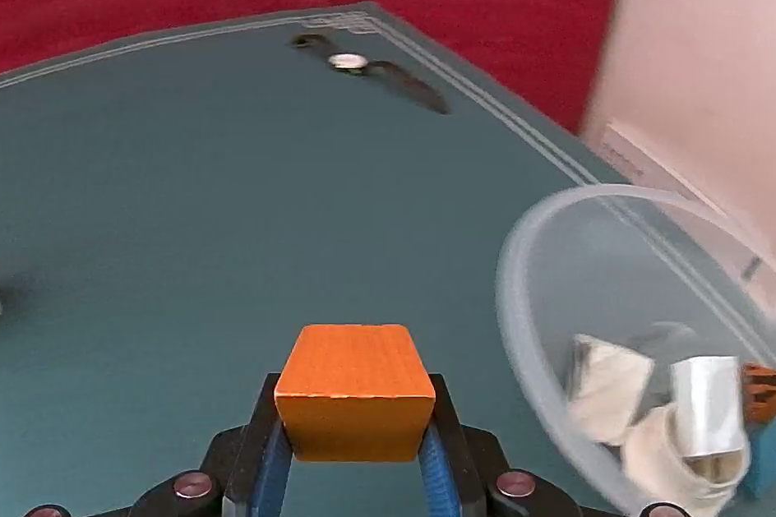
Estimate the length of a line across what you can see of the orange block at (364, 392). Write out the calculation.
Actual span ≈ 3.0 cm
Edges: (274, 392), (434, 392)
Span in the image = 434 − 274 = 160 px
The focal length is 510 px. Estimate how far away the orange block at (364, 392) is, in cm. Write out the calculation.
Depth = focal length × actual span ÷ span in the image = 510 × 3.0 ÷ 160 = 9.6 cm
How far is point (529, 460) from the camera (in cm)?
19.4
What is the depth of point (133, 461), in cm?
17.8
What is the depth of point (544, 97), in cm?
84.1
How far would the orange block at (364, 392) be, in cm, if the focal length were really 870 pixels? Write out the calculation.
Depth = focal length × actual span ÷ span in the image = 870 × 3.0 ÷ 160 = 16.3 cm
